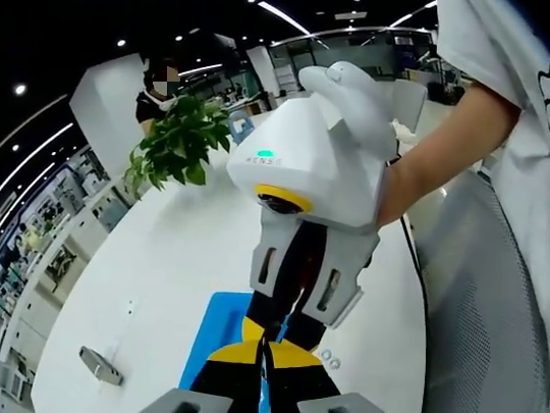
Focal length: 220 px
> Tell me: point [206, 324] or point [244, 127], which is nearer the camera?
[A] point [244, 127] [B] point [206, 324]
B
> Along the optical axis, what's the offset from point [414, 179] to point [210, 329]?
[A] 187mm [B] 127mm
B
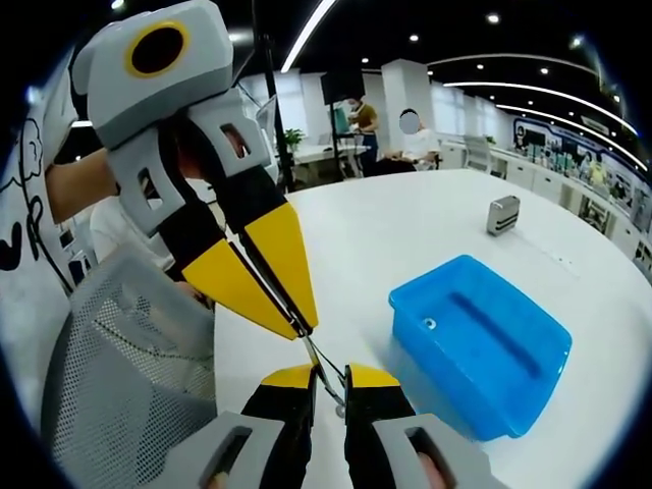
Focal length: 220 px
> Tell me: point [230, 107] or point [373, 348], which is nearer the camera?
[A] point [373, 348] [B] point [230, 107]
B
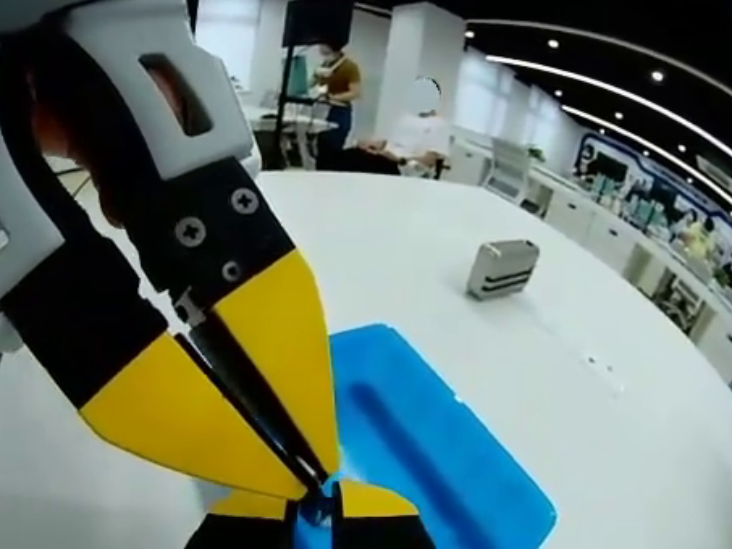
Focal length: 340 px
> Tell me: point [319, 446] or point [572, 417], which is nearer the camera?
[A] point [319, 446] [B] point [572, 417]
A
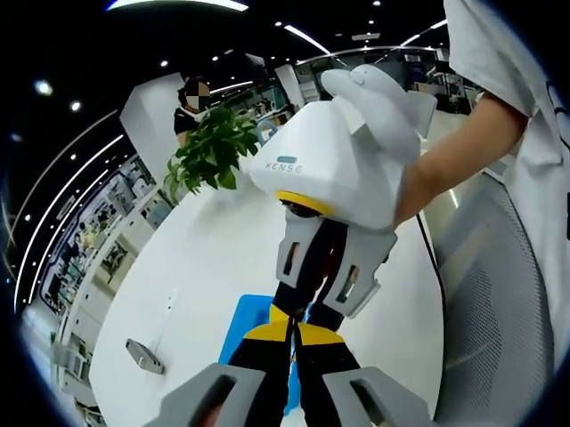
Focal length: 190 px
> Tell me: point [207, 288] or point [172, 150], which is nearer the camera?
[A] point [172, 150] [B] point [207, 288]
B
